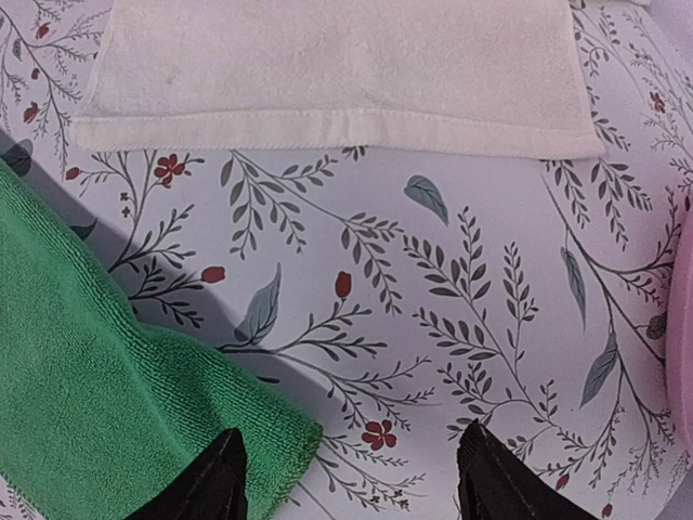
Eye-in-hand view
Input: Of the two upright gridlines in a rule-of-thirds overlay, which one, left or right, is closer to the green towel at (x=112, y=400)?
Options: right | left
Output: left
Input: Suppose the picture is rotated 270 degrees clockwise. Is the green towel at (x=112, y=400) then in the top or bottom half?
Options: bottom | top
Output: bottom
